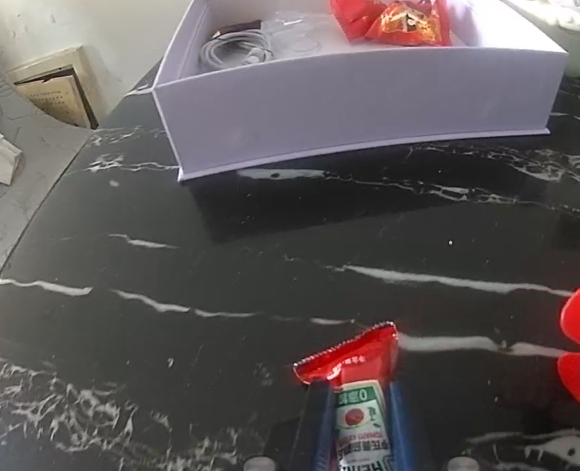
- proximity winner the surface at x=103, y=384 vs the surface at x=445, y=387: The surface at x=445, y=387
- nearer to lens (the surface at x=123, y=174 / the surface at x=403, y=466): The surface at x=403, y=466
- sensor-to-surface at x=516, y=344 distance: 5.4 in
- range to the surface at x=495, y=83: 7.5 in
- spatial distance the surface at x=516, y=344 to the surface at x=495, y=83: 5.5 in
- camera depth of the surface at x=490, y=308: 5.9 in
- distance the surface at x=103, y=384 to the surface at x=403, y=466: 5.1 in
